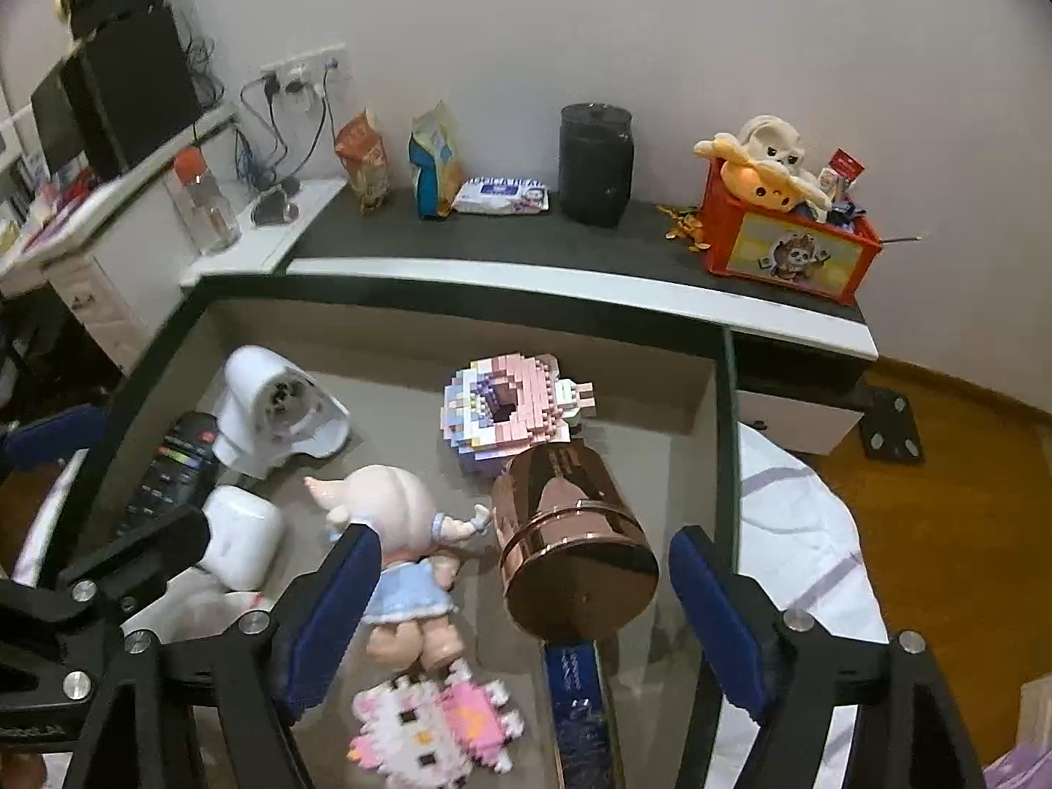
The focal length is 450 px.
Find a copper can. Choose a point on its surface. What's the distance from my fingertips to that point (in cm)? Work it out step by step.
Where the fingertips would meet: pixel (526, 538), depth ≈ 12.9 cm
Copper can: pixel (568, 536), depth ≈ 11.0 cm
Ahead = object depth − fingertip depth = 11.0 − 12.9 = -1.9 cm
Right of the fingertips ≈ 1.0 cm
Down from the fingertips ≈ -0.6 cm
Distance = √(ahead² + right² + down²) = √((-1.9)² + 1.0² + (-0.6)²) = 2.2 cm
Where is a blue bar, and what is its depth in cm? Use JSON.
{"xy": [582, 724], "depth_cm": 12.0}
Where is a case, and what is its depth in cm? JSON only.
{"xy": [241, 546], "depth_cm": 15.2}
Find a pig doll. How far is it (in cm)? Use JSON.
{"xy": [401, 528], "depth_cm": 14.3}
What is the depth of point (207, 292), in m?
0.207
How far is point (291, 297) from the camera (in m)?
0.204
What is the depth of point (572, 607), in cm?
11.6
